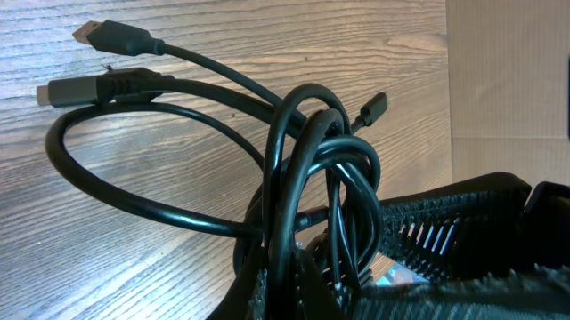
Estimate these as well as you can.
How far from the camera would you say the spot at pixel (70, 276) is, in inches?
roughly 9.2 in
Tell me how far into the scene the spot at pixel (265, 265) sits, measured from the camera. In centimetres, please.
roughly 8.4 cm
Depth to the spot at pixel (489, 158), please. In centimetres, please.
roughly 66.4 cm
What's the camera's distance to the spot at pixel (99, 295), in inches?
roughly 9.8 in
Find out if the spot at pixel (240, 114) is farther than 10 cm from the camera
yes
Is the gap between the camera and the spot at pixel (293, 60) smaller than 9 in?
no
